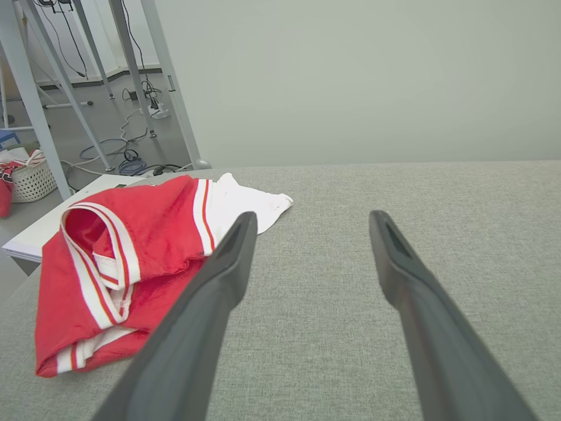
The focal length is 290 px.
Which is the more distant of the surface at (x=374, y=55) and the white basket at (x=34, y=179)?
The white basket at (x=34, y=179) is more distant.
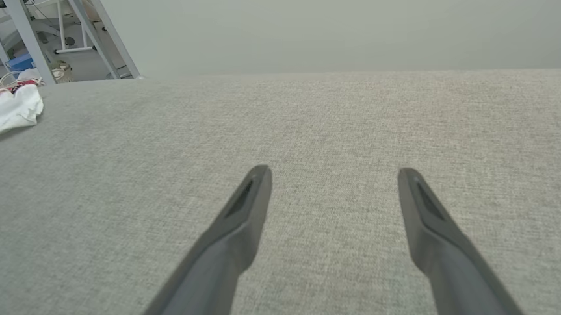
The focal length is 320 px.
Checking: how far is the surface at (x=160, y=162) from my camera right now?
9.0 in, roughly.
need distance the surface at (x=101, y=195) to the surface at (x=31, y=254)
They're about 1.8 in apart.
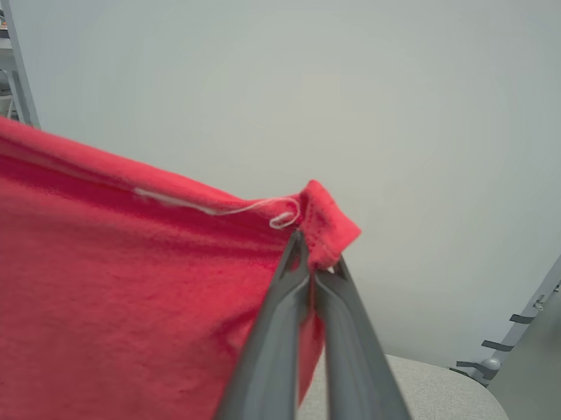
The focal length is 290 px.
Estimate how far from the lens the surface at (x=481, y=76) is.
The depth is 16.1 in.
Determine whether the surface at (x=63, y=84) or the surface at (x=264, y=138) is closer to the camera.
The surface at (x=264, y=138) is nearer the lens.
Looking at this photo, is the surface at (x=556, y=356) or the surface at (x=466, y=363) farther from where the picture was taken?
Looks like the surface at (x=556, y=356).
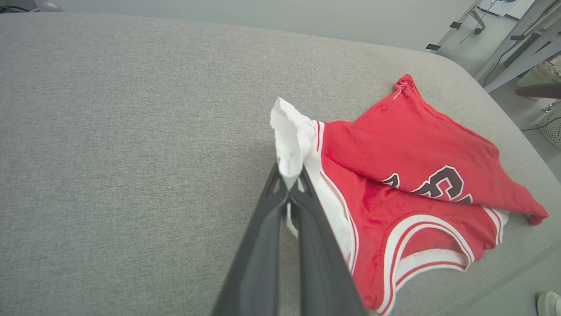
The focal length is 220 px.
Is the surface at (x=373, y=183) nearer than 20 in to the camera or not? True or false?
True
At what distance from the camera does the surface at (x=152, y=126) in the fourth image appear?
Estimated at 8.8 in.
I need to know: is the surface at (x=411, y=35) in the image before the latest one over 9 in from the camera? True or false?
True
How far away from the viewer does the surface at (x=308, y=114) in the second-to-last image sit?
The surface at (x=308, y=114) in the second-to-last image sits about 20.2 in away.
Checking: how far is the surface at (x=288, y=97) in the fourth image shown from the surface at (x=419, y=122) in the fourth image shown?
I'd say 8.5 in.
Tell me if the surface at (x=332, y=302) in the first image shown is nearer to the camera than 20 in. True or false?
True
